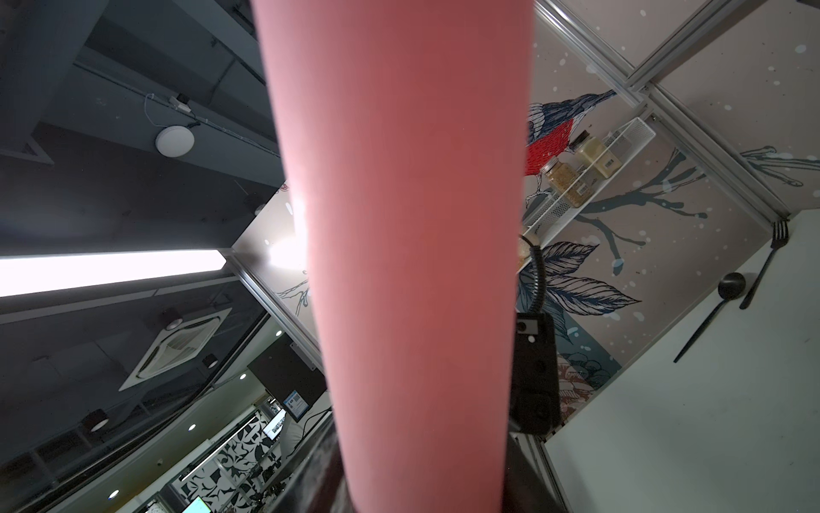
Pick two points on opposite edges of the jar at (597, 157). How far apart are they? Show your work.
Real size ≈ 10.4 cm
Opposite edges: (577, 137), (613, 173)
Apparent size = √((613 - 577)² + (173 - 137)²) = 51 px
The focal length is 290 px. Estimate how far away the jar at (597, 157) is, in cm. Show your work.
Depth = focal length × real size / apparent size = 290 × 10.4 / 51 = 59.1 cm
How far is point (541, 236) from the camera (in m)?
0.67
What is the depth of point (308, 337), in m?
0.85
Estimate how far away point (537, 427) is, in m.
0.16
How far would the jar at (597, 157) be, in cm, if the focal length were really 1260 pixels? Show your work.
Depth = focal length × real size / apparent size = 1260 × 10.4 / 51 = 256.9 cm
